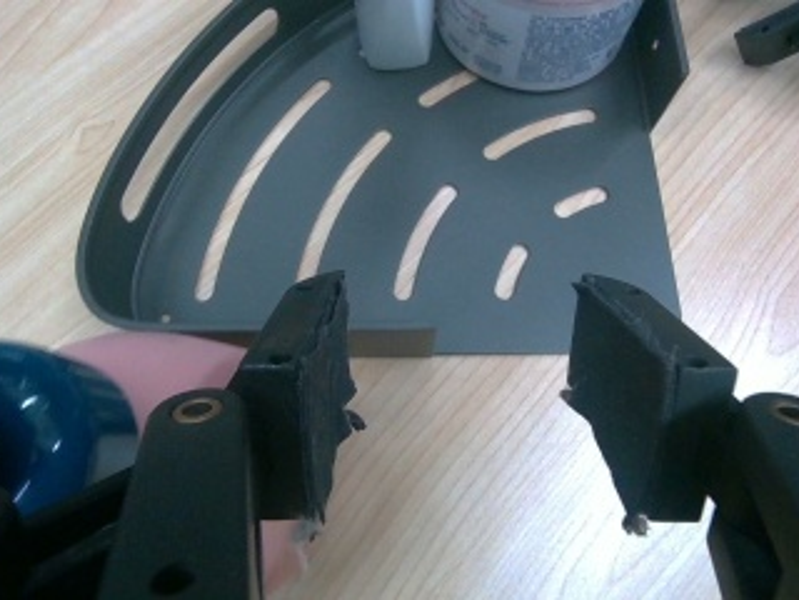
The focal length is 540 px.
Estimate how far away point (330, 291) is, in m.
0.104
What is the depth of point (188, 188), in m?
0.235
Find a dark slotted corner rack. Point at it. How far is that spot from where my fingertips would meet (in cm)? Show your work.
Where the fingertips would meet: at (458, 336), depth ≈ 11.4 cm
Dark slotted corner rack: at (141, 256), depth ≈ 22.1 cm
Forward = object depth - fingertip depth = 22.1 - 11.4 = 10.7 cm
Right of the fingertips ≈ -12.1 cm
Down from the fingertips ≈ -2.6 cm
Straight-line distance = √(forward² + right² + down²) = √(10.7² + (-12.1)² + (-2.6)²) = 16.4 cm
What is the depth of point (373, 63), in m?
0.251
